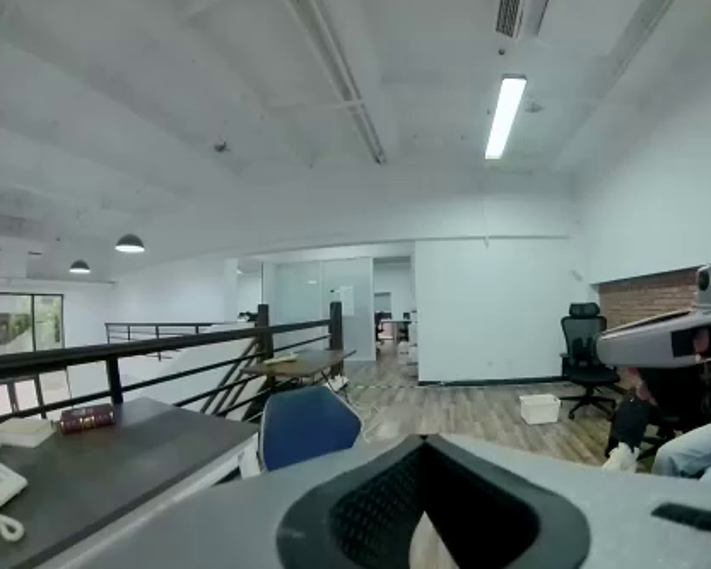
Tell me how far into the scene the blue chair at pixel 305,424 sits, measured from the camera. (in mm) roughly 1018 millimeters
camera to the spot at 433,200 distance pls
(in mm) roughly 3647 millimeters
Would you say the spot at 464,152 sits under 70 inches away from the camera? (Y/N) N
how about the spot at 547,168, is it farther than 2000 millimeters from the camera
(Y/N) Y
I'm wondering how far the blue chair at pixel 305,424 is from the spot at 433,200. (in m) roughly 3.486 meters
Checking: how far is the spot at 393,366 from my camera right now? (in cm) roughly 488.8 centimeters
